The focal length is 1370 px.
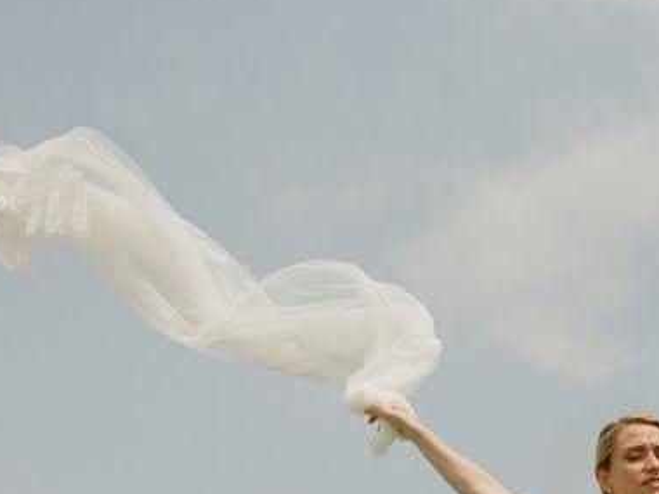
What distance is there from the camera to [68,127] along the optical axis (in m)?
3.75

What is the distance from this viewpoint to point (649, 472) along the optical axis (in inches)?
106

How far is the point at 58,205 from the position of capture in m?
3.52

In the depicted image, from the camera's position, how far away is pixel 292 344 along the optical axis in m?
3.41

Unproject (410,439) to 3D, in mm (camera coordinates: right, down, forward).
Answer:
(173, 417, 2983)

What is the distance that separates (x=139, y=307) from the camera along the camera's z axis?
141 inches

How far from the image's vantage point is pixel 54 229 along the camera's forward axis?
3493 millimetres

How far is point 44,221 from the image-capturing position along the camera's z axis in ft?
11.4

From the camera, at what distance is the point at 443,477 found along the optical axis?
2.95m

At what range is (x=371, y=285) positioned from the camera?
3467mm
